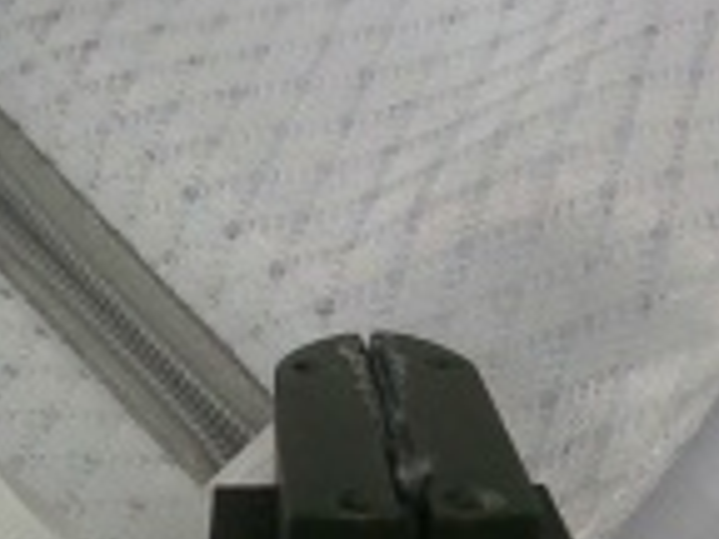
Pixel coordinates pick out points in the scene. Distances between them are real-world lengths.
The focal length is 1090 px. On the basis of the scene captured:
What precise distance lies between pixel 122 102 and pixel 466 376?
74 millimetres

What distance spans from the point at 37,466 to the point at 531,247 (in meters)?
0.061

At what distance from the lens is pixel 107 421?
0.393ft

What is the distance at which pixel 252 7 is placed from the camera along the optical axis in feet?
0.500

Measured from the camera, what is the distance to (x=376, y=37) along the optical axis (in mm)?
149

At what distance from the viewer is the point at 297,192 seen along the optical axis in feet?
0.446

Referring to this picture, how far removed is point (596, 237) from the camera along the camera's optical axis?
4.95 inches

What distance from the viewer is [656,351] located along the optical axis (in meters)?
0.118

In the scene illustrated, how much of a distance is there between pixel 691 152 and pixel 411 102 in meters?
0.035

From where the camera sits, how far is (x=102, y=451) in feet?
0.387

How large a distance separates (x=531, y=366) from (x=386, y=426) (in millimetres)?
35

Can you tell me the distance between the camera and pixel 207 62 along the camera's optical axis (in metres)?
0.148

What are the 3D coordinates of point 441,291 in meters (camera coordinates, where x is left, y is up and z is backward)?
(-0.009, -0.003, -0.125)

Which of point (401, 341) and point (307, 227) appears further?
point (307, 227)

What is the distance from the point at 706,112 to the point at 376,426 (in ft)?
0.230

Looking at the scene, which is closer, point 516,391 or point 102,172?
point 516,391

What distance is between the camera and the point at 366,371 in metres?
0.095

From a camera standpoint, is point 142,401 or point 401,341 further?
point 142,401

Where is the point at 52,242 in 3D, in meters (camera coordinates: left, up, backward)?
(0.038, 0.003, -0.135)

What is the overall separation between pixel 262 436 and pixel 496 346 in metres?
0.031

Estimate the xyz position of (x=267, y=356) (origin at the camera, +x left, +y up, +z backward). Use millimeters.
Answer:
(11, -10, -123)
